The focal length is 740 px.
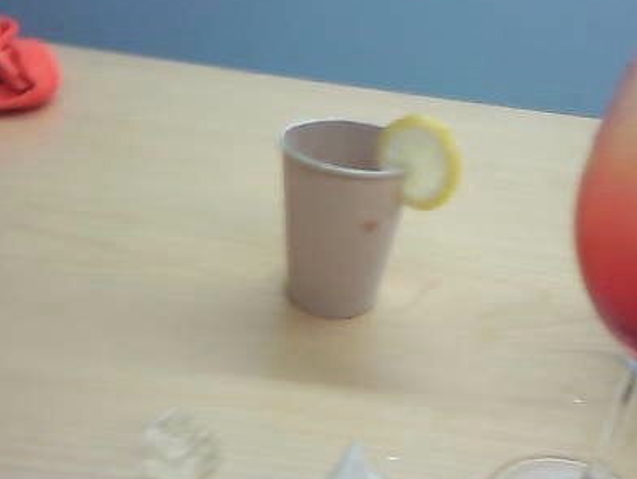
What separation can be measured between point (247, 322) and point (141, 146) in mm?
244

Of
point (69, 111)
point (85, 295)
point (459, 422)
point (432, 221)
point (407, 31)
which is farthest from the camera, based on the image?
point (407, 31)

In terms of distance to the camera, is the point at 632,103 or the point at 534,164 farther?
the point at 534,164

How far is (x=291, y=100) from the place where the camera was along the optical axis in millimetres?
720

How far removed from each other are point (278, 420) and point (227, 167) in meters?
0.28

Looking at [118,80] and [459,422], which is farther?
[118,80]

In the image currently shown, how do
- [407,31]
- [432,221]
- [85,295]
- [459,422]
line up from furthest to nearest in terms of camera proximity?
[407,31], [432,221], [85,295], [459,422]

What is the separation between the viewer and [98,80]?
0.71 metres

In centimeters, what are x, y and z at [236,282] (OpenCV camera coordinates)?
(-4.8, 2.5, 43.4)

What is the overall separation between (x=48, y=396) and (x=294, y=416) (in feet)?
0.36

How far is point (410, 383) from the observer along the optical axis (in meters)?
0.37

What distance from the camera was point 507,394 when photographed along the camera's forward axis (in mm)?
367

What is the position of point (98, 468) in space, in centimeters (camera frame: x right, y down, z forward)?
(-8.8, 9.2, 30.6)

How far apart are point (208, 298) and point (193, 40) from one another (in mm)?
462

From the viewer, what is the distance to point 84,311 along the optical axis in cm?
39.7

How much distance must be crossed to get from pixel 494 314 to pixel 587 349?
5.5 cm

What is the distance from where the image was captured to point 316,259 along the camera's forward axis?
39.2 cm

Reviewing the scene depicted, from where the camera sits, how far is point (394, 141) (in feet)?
1.20

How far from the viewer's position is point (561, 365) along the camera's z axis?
39.2 centimetres

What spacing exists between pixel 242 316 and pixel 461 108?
437 millimetres

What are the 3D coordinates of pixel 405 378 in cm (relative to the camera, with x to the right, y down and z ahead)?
(4.4, 7.0, 37.1)

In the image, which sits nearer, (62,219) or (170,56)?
(62,219)

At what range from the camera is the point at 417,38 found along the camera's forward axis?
0.79 metres
